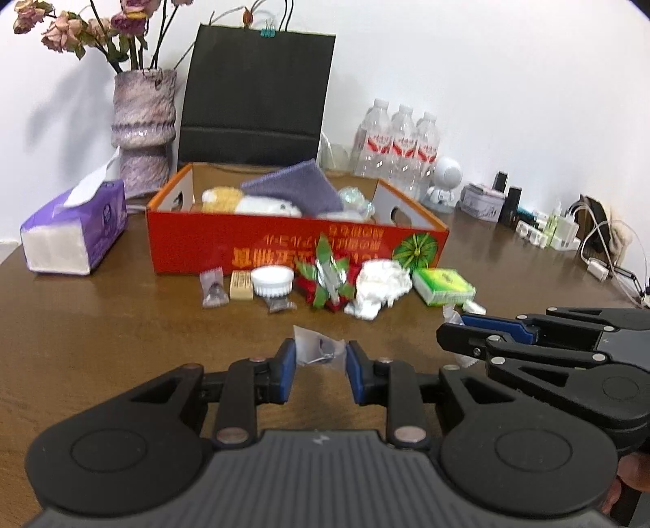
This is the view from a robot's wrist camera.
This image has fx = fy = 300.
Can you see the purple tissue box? yep
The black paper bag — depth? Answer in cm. 45.9
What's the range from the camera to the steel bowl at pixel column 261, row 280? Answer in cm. no steel bowl in view
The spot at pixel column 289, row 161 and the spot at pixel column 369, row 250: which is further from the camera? spot at pixel column 289, row 161
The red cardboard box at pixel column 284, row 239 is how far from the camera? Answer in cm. 29.5
